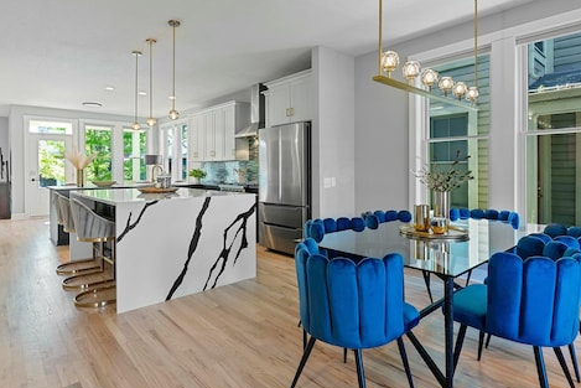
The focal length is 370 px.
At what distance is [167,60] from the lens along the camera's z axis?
4.93 metres

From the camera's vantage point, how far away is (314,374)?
2.19m

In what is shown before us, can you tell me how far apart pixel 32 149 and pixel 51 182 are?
932 millimetres

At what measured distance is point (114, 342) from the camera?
8.27 feet

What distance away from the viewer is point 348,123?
486 cm

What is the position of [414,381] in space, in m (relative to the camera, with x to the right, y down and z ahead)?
(0.68, 1.03, 2.15)

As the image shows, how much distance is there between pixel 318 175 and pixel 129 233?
2.32 meters

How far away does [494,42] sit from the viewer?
11.9 ft

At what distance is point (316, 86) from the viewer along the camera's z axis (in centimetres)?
451

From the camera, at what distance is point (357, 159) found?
194 inches

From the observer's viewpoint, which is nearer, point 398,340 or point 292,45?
point 398,340

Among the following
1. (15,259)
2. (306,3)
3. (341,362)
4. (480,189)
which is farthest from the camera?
(15,259)

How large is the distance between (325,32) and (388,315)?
129 inches

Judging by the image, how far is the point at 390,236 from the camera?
2.39m

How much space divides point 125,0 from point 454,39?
3.31 m

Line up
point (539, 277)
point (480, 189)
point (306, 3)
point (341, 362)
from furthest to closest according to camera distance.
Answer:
point (480, 189) > point (306, 3) > point (341, 362) > point (539, 277)

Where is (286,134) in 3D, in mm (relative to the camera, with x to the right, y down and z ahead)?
(-57, -812, 4957)

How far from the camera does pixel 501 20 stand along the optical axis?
11.8ft

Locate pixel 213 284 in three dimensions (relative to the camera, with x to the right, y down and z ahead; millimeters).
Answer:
(-770, 891, 3703)

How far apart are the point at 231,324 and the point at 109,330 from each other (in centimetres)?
88

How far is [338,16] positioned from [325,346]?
2981 millimetres

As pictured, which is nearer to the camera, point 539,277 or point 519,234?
point 539,277

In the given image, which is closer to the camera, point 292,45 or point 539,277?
point 539,277
